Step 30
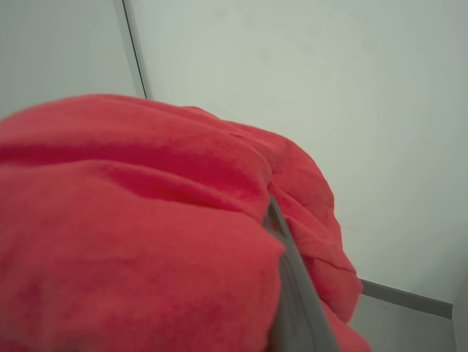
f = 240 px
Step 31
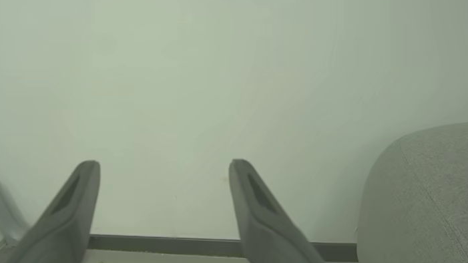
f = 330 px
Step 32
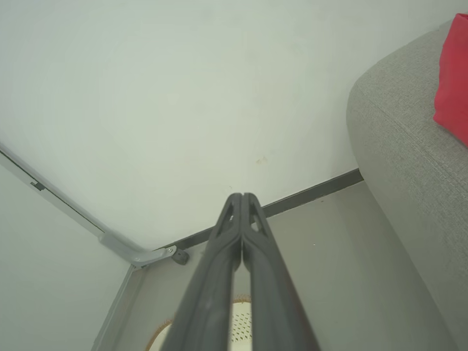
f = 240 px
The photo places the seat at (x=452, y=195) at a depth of 19.9 cm.
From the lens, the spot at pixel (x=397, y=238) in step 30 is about 51.1 cm away.
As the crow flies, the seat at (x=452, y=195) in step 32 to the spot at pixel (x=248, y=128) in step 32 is 47.9 cm.
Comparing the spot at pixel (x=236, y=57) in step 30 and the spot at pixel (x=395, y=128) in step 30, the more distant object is the spot at pixel (x=236, y=57) in step 30.
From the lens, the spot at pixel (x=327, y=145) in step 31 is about 62.5 cm away.
